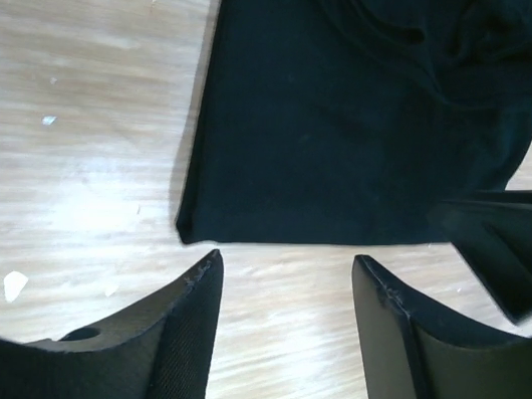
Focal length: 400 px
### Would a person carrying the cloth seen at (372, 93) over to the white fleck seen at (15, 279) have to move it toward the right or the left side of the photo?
left

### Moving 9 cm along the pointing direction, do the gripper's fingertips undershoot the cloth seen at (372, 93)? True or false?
true

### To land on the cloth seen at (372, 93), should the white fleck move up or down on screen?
up

